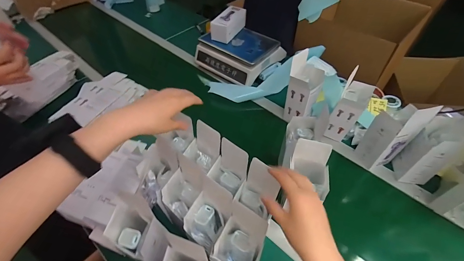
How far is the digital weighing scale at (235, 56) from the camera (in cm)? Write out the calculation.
Opposite edges: (199, 36), (271, 65)
Physical size ≈ 31.8 cm
Size in the image = √((271 - 199)² + (65 - 36)²) = 78 px
Focal length ≈ 240 px
Distance from the camera = focal length × physical size / size in the image = 240 × 31.8 / 78 = 97.8 cm
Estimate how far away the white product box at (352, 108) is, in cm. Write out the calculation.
Opposite edges: (358, 66), (324, 135)
Physical size ≈ 22.5 cm
Size in the image = √((358 - 324)² + (135 - 66)²) = 77 px
Distance from the camera = focal length × physical size / size in the image = 240 × 22.5 / 77 = 70.1 cm
